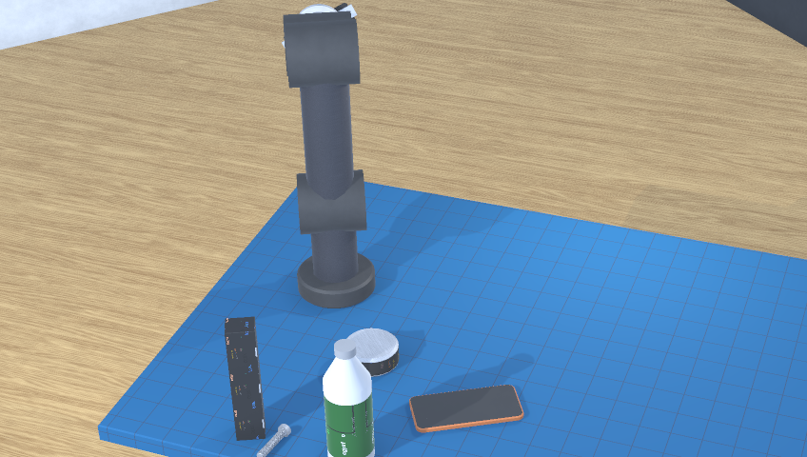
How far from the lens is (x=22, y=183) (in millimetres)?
4419

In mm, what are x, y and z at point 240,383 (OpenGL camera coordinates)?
(-230, -218, -2116)

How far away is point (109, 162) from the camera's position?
14.793 ft

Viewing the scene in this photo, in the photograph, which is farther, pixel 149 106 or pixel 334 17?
pixel 149 106

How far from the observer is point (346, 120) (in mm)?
2286

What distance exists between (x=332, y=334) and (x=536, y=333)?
32.2 cm

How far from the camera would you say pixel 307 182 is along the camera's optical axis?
7.741ft

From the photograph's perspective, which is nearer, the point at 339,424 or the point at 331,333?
the point at 339,424

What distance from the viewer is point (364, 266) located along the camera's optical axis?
2.48m

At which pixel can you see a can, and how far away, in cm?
[376,350], 228.6 cm

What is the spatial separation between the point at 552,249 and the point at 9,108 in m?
2.75

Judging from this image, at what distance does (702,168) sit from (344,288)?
2205 mm

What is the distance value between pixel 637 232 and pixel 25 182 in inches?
93.49

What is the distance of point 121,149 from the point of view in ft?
15.01

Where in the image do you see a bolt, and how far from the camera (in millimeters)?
(275, 440), 2152 millimeters

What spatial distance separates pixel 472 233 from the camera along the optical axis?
8.581 feet

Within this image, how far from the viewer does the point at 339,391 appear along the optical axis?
2044 mm

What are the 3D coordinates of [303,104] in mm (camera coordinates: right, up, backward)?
(-152, 188, -2270)

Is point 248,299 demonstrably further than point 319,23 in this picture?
Yes
